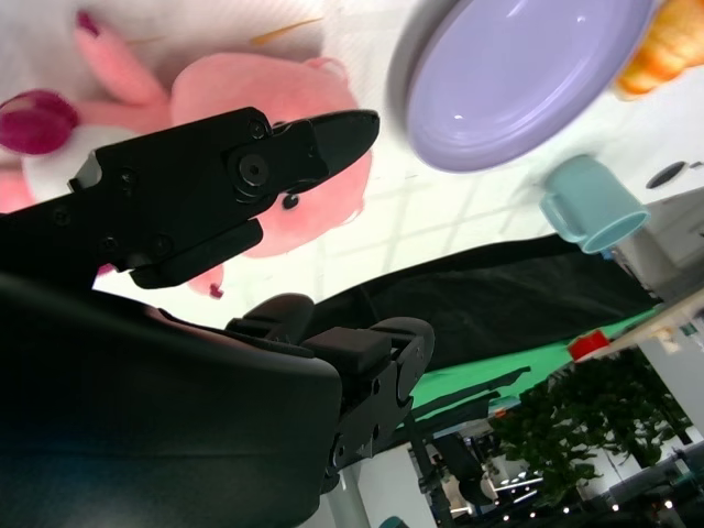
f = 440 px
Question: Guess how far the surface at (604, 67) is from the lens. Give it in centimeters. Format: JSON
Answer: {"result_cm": 36.0}

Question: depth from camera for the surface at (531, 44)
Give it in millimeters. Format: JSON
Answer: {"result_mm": 322}

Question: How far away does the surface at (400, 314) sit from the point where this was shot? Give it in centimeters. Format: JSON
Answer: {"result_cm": 97.7}

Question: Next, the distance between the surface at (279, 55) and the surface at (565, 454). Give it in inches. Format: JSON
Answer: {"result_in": 193.6}

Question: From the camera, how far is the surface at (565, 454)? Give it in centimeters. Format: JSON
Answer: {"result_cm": 423.0}

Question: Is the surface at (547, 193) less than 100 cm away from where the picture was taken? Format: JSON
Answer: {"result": true}

